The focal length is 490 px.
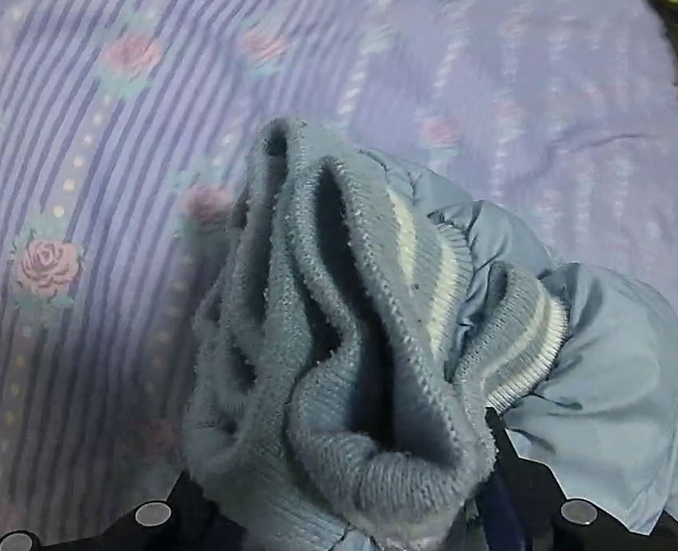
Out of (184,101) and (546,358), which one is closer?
(546,358)

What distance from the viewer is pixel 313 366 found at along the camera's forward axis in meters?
0.076

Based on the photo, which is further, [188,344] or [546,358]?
[188,344]

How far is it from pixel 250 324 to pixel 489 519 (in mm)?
59

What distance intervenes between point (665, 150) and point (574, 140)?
0.199 m

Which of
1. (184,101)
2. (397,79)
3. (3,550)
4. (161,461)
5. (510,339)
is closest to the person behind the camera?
(3,550)

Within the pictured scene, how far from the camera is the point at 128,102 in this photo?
168mm

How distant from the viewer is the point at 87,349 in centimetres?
15.0

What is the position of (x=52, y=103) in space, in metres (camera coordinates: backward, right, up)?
(-0.153, -0.108, 0.065)

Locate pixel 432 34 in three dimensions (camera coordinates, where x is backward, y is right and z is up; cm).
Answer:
(-25.9, 5.3, 14.2)

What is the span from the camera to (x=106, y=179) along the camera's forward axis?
16.1 centimetres

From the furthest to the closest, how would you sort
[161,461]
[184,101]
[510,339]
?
[184,101], [161,461], [510,339]

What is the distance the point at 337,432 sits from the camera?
7.4 cm

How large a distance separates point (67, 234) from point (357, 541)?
0.136 metres

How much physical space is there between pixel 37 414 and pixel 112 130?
0.104 metres

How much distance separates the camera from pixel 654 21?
534mm

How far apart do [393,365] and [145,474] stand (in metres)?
0.121

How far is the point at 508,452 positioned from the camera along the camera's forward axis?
3.62 inches

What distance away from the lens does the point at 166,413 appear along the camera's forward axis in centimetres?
15.9

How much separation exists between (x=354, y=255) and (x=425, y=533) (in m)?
0.049

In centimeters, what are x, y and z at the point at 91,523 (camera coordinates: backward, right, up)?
(-13.8, -8.7, -8.4)

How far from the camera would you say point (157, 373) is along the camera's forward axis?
0.525 feet

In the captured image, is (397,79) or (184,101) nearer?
(184,101)
